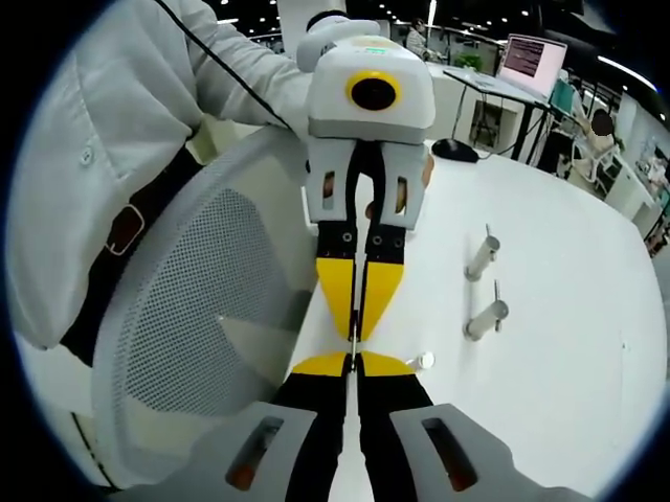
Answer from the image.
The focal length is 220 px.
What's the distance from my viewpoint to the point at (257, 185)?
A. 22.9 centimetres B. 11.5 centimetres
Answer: A.
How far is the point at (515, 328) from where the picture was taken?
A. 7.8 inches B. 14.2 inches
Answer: A.
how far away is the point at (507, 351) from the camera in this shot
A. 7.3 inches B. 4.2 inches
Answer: A.
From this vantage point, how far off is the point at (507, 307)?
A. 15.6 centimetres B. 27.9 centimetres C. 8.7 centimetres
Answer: A.
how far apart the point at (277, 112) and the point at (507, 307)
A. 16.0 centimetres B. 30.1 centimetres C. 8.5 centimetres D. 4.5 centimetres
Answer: B.
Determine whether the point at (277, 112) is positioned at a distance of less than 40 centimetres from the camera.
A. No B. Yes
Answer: B.
